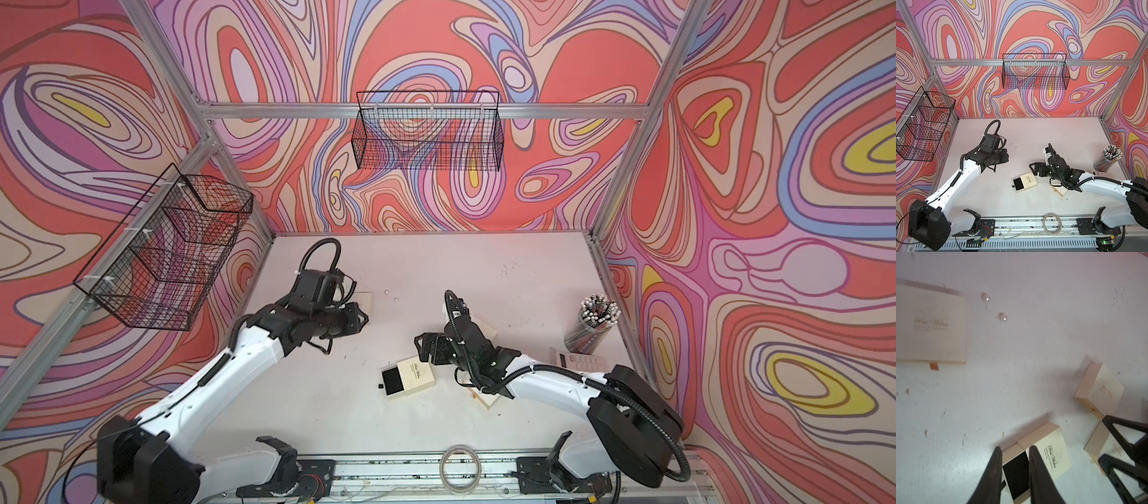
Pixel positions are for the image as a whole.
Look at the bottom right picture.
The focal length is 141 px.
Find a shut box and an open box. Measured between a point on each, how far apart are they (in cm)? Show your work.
Shut box: pixel (927, 321), depth ≈ 19.0 cm
Open box: pixel (1048, 448), depth ≈ 25.2 cm
Difference across the image ≈ 26.1 cm
Depth difference = 25.2 - 19.0 = 6.2 cm
Straight-line distance = sqrt(difference across the image^2 + depth difference^2) = sqrt(26.1^2 + 6.2^2) = 26.8 cm
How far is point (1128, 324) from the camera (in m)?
0.425
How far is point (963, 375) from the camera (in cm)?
23.6
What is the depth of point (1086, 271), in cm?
36.9
